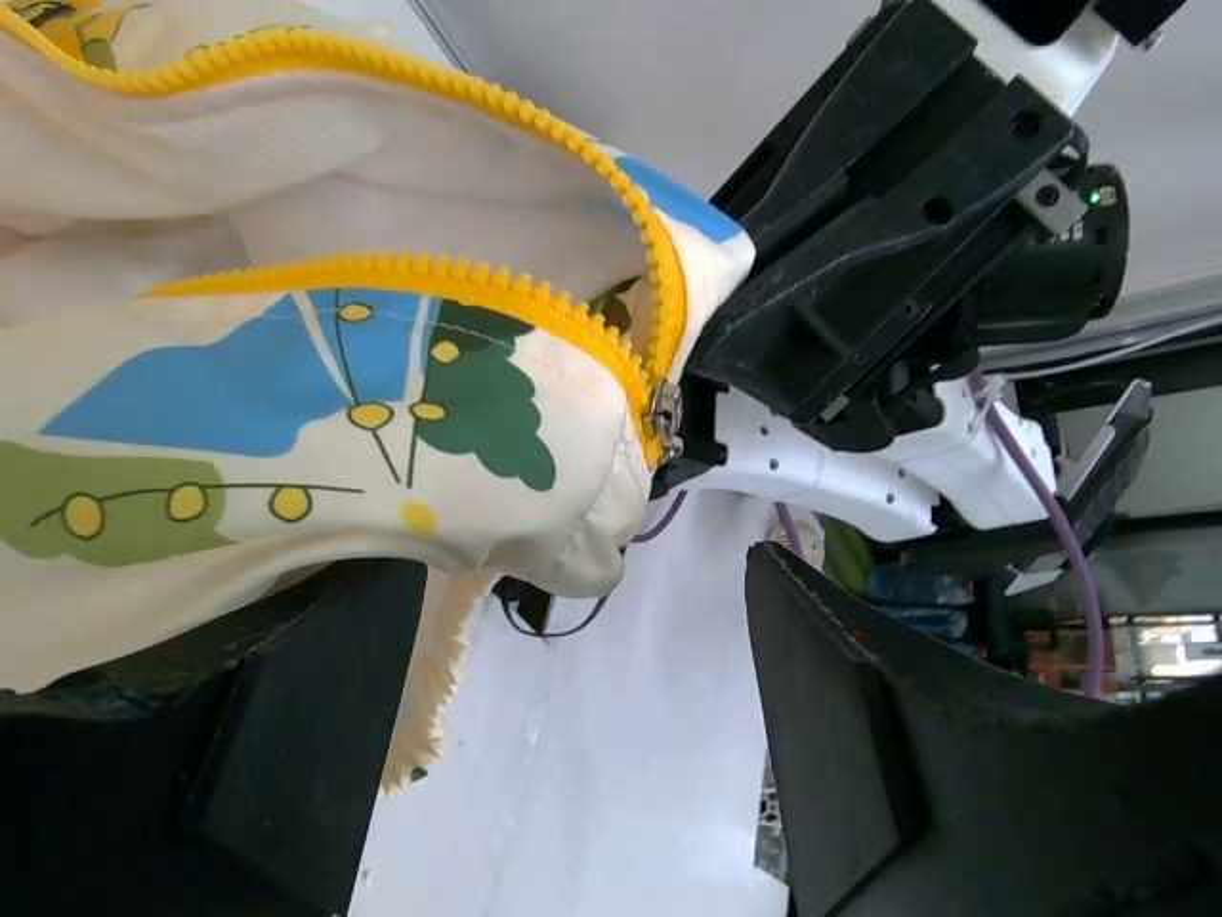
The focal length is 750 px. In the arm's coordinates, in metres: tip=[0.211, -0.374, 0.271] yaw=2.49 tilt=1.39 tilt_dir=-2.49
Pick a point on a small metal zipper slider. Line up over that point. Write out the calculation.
Small metal zipper slider: at (669, 400)
Spot straight below the gripper: (57, 639)
Offset right in the picture ≈ -0.005 m (measured in the arm's xy plane; from this camera angle, the point appears right of the landing spot)
Offset up in the picture ≈ 0.024 m
Picture right, in the arm's axes = (cos(yaw), sin(yaw)) = (cos(2.49), sin(2.49)) = (-0.795, 0.606)
Picture up, in the arm's axes = (-sin(yaw), cos(yaw)) = (-0.606, -0.795)
Move = offset right × picture right + offset up × picture up = -0.005 × (-0.795, 0.606) + 0.024 × (-0.606, -0.795) = (-0.011, -0.022) m
Target = tip + move = (0.211, -0.374) + (-0.011, -0.022) = (0.200, -0.396) m
Distance to move = √((-0.011)² + (-0.022)²) = 0.025 m
Lined up already (within 0.02 m)? 0.025 ≥ 0.02, so no
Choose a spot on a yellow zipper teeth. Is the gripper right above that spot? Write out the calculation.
Yellow zipper teeth: at (260, 52)
Spot straight below the gripper: (57, 639)
Offset right in the picture ≈ -0.077 m (measured in the arm's xy plane; from this camera angle, the point appears right of the landing spot)
Offset up in the picture ≈ 0.067 m
Picture right, in the arm's axes = (cos(yaw), sin(yaw)) = (cos(2.49), sin(2.49)) = (-0.795, 0.606)
Picture up, in the arm's axes = (-sin(yaw), cos(yaw)) = (-0.606, -0.795)
Move = offset right × picture right + offset up × picture up = -0.077 × (-0.795, 0.606) + 0.067 × (-0.606, -0.795) = (0.021, -0.100) m
Target = tip + move = (0.211, -0.374) + (0.021, -0.100) = (0.232, -0.474) m
Distance to move = √(0.021² + (-0.100)²) = 0.102 m
Lined up (within 0.02 m)? 0.102 ≥ 0.02, so no
